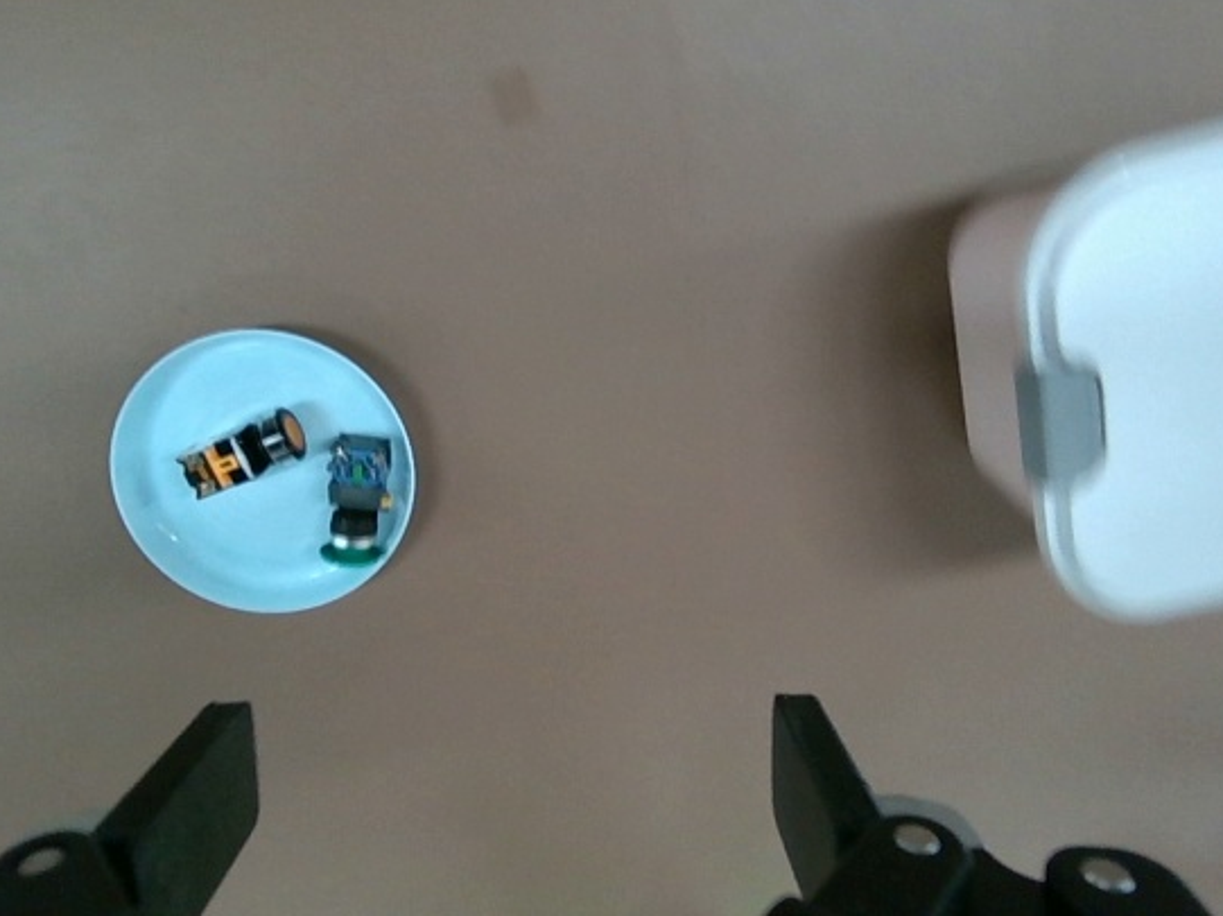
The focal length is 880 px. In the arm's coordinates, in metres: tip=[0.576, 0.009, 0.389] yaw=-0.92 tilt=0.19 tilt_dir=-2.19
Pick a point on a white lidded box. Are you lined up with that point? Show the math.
White lidded box: pixel (1165, 399)
Spot straight below the gripper: (521, 316)
Error right in the picture: about 0.309 m
Error up in the picture: about -0.019 m
Picture right, in the arm's axes = (cos(yaw), sin(yaw)) = (cos(-0.92), sin(-0.92)) = (0.606, -0.796)
Picture up, in the arm's axes = (-sin(yaw), cos(yaw)) = (0.796, 0.606)
Move = error right * picture right + error up * picture up = 0.309 * (0.606, -0.796) + (-0.019) * (0.796, 0.606) = (0.172, -0.257) m
Goal = tip + move = (0.576, 0.009) + (0.172, -0.257) = (0.748, -0.248) m
Length of the move = sqrt(0.172^2 + (-0.257)^2) = 0.309 m
Lined up (within 0.02 m)? 0.309 >= 0.02, so no
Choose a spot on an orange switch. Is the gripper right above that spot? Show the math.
Orange switch: pixel (247, 453)
Spot straight below the gripper: (521, 316)
Error right in the picture: about -0.166 m
Error up in the picture: about -0.071 m
Picture right, in the arm's axes = (cos(yaw), sin(yaw)) = (cos(-0.92), sin(-0.92)) = (0.606, -0.796)
Picture up, in the arm's axes = (-sin(yaw), cos(yaw)) = (0.796, 0.606)
Move = error right * picture right + error up * picture up = -0.166 * (0.606, -0.796) + (-0.071) * (0.796, 0.606) = (-0.157, 0.089) m
Goal = tip + move = (0.576, 0.009) + (-0.157, 0.089) = (0.419, 0.098) m
Length of the move = sqrt((-0.157)^2 + 0.089^2) = 0.180 m
Lined up (within 0.02 m)? 0.180 >= 0.02, so no
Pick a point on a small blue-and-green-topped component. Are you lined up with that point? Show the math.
Small blue-and-green-topped component: pixel (365, 494)
Spot straight below the gripper: (521, 316)
Error right in the picture: about -0.099 m
Error up in the picture: about -0.102 m
Picture right, in the arm's axes = (cos(yaw), sin(yaw)) = (cos(-0.92), sin(-0.92)) = (0.606, -0.796)
Picture up, in the arm's axes = (-sin(yaw), cos(yaw)) = (0.796, 0.606)
Move = error right * picture right + error up * picture up = -0.099 * (0.606, -0.796) + (-0.102) * (0.796, 0.606) = (-0.141, 0.017) m
Goal = tip + move = (0.576, 0.009) + (-0.141, 0.017) = (0.435, 0.026) m
Length of the move = sqrt((-0.141)^2 + 0.017^2) = 0.142 m
Lined up (within 0.02 m)? 0.142 >= 0.02, so no
